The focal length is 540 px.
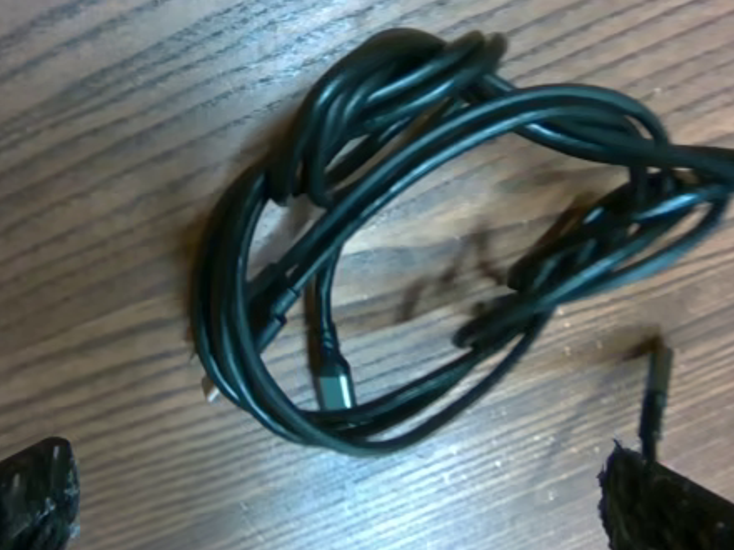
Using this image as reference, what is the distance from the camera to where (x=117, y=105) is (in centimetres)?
14.2

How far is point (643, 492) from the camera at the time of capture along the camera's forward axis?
0.278ft

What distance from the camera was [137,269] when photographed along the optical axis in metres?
0.15

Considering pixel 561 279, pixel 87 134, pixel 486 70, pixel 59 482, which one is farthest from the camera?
pixel 561 279

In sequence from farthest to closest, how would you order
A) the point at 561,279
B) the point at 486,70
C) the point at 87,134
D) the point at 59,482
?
the point at 561,279, the point at 87,134, the point at 486,70, the point at 59,482

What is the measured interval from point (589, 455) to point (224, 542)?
13.7 cm

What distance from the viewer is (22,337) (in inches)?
5.77

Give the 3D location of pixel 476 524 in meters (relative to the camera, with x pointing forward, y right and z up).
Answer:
(0.201, 0.040, -0.093)

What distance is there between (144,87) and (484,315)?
0.12m

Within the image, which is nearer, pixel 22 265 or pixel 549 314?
pixel 22 265

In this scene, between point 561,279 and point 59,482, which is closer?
point 59,482

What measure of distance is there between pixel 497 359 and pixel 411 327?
0.03m

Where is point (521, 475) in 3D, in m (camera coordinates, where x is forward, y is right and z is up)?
(0.201, 0.057, -0.075)

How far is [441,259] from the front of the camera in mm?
175

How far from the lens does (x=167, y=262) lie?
0.502 feet

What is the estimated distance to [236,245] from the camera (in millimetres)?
135

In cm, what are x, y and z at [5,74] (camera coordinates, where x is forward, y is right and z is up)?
(13.4, -9.1, 5.1)

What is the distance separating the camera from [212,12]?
14.3 cm

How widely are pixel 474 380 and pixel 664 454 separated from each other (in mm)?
94

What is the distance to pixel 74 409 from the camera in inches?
6.07

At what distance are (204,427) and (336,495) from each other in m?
0.05

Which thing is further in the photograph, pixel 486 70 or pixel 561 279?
pixel 561 279

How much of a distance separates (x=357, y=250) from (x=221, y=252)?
0.151 feet
